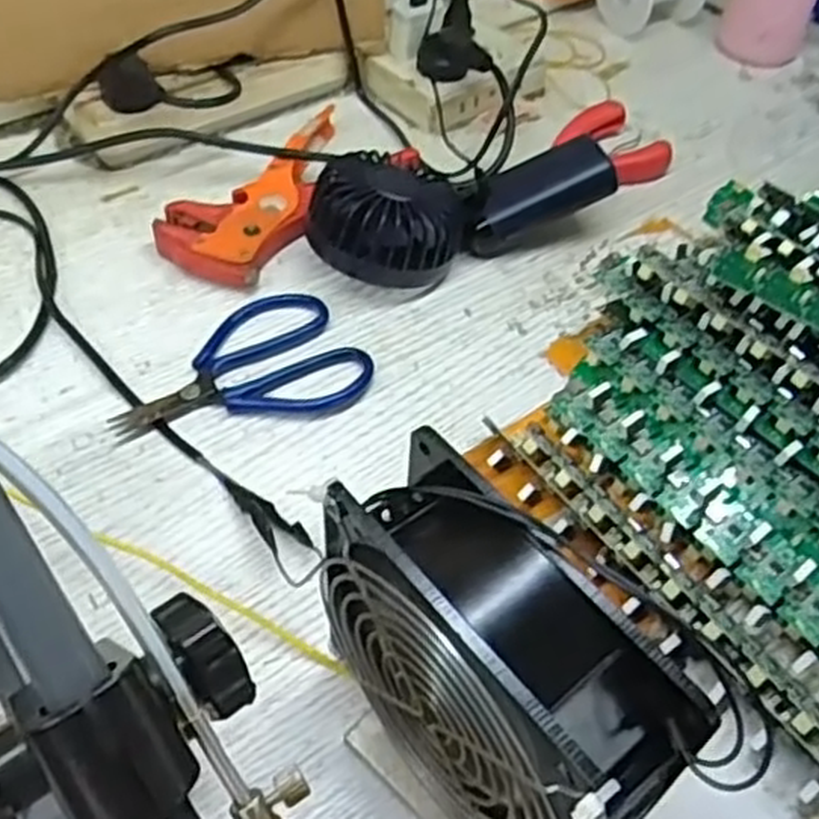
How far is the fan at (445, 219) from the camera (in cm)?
52.9
